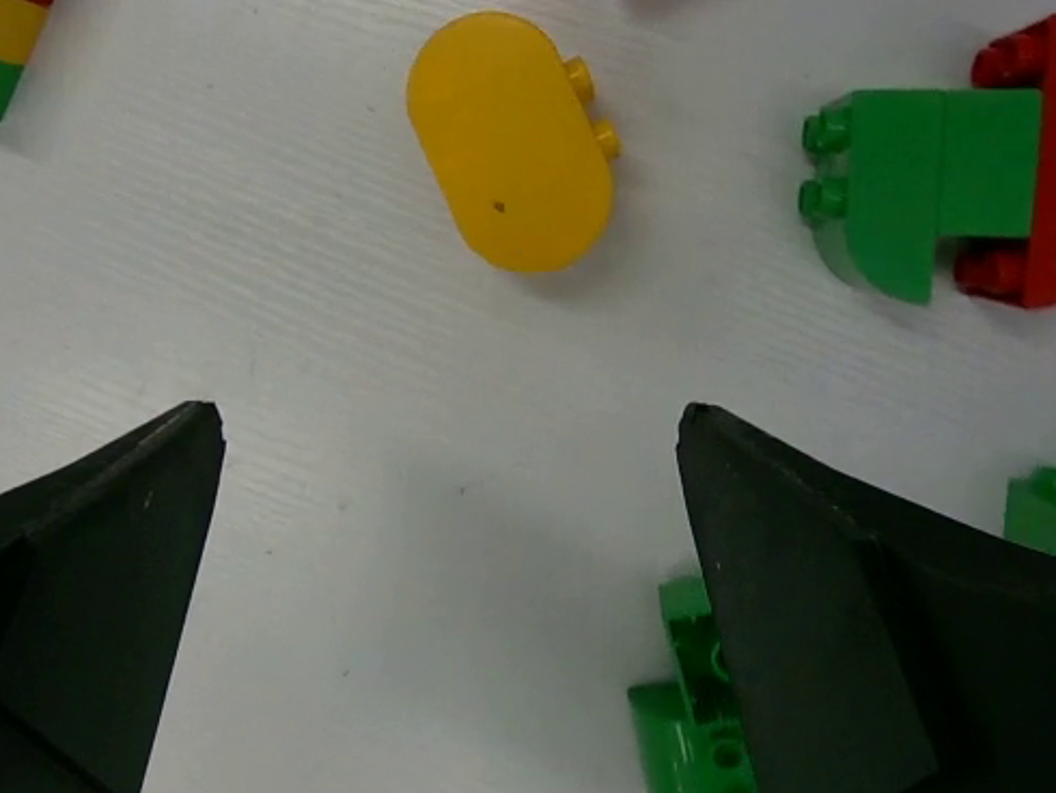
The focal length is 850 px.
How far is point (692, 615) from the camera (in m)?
0.21
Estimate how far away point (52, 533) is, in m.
0.09
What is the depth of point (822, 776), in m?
0.09
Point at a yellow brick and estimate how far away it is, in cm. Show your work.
Pixel: (513, 138)
Endpoints: (464, 15), (573, 264)
Apparent span = sqrt((573 - 464)^2 + (264 - 15)^2) = 272 px
Real span ≈ 6.3 cm
Depth = focal length * real span / apparent span = 850 * 6.3 / 272 = 19.7 cm
